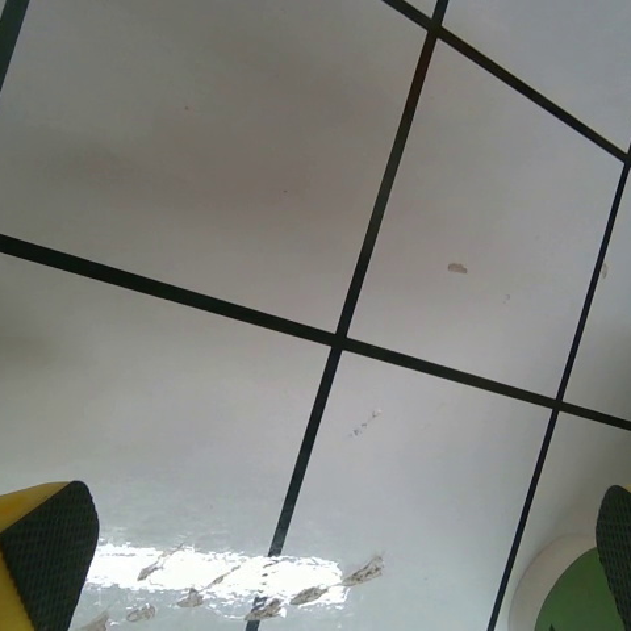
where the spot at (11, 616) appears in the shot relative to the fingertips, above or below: below
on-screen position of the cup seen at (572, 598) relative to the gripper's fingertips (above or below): below
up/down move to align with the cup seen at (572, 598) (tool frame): down: 10.4 cm
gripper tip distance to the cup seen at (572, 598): 14.5 cm
